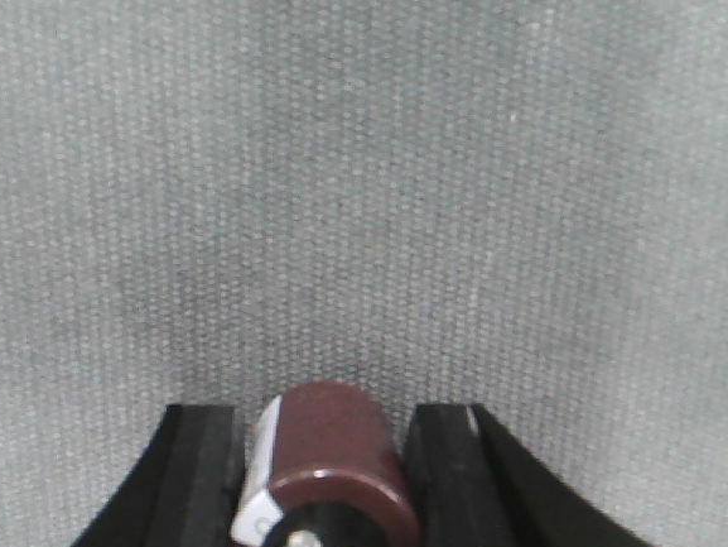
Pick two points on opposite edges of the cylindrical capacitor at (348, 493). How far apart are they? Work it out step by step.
Actual span ~ 2.4 cm
Edges: (242, 493), (408, 493)
Apparent span = 408 - 242 = 166 px
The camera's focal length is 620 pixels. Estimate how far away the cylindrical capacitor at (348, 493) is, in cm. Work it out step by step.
Distance = focal length * actual span / apparent span = 620 * 2.4 / 166 = 9.0 cm
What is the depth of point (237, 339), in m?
0.127
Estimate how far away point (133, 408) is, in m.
0.131
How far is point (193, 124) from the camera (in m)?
0.119
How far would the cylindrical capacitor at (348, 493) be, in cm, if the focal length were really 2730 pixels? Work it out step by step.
Distance = focal length * actual span / apparent span = 2730 * 2.4 / 166 = 39.5 cm
